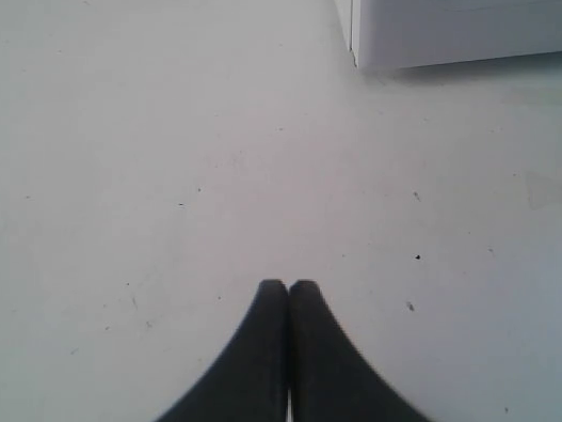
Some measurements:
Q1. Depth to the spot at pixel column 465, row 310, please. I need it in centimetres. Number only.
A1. 27.8

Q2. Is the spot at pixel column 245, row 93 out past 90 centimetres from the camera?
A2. no

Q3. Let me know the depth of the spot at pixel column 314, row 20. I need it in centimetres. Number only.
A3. 50.6

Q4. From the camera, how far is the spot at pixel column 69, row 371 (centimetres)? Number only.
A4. 26.5

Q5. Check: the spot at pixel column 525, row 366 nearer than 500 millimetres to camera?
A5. yes

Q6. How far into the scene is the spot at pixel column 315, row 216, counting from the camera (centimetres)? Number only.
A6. 33.5

